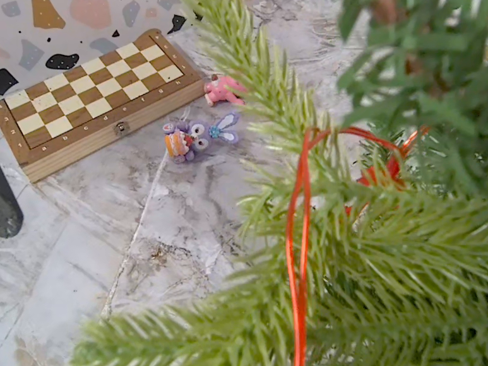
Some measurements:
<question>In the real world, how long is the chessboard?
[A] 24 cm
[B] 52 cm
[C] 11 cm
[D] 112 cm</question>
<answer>[A]</answer>
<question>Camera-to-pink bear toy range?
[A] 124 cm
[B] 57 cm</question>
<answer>[B]</answer>
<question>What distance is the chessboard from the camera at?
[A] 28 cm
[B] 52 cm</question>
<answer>[B]</answer>
